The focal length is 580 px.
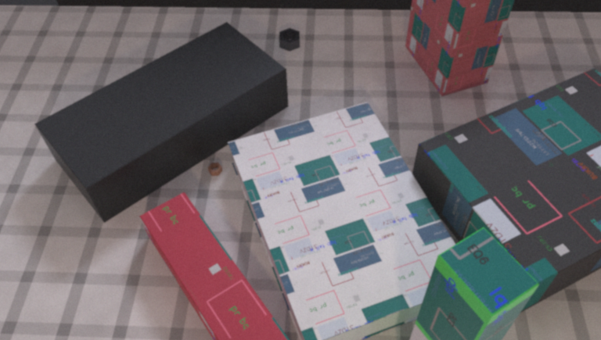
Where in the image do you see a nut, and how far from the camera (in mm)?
(289,39), 738 mm

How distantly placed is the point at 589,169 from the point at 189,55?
0.419m

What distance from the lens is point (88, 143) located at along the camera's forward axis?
56.0 centimetres

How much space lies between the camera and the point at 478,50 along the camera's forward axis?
0.629m

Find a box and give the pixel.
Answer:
(542,180)

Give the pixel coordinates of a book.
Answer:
(340, 225)

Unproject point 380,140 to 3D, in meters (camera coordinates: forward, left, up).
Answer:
(0.587, -0.081, 0.030)

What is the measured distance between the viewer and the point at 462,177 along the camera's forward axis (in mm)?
523

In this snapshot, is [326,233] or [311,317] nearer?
[311,317]

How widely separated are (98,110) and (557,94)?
464mm

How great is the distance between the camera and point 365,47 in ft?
2.380

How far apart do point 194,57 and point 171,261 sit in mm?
241

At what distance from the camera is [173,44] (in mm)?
738

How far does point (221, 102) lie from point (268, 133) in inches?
2.26

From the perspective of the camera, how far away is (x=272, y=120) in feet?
2.142

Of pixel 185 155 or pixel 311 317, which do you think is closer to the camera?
pixel 311 317

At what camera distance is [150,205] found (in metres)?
0.586

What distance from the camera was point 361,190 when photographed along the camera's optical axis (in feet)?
1.803

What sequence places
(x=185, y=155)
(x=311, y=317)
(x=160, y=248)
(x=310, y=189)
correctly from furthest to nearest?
(x=185, y=155)
(x=310, y=189)
(x=160, y=248)
(x=311, y=317)

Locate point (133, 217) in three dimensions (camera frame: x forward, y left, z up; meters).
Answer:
(0.577, 0.167, -0.048)
